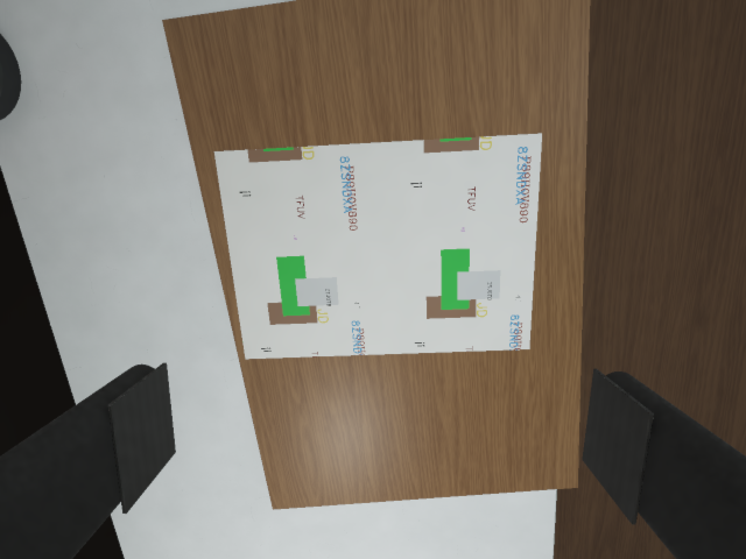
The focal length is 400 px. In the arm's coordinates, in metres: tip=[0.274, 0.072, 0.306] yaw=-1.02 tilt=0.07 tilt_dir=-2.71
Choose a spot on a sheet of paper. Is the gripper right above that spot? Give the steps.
Sheet of paper: at (382, 246)
Going straight down, the gripper lands at: (382, 228)
Error right in the image ~ 0.001 m
Error up in the image ~ -0.018 m
Image right, in the arm's axes = (cos(yaw), sin(yaw)) = (cos(-1.02), sin(-1.02)) = (0.523, -0.852)
Image up, in the arm's axes = (-sin(yaw), cos(yaw)) = (0.852, 0.523)
Move = error right * image right + error up * image up = 0.001 * (0.523, -0.852) + (-0.018) * (0.852, 0.523) = (-0.015, -0.010) m
New position = tip + move = (0.274, 0.072) + (-0.015, -0.010) = (0.259, 0.062) m
Distance to move = sqrt((-0.015)**2 + (-0.010)**2) = 0.018 m
Lined up (within 0.02 m)? 0.018 < 0.02, so yes
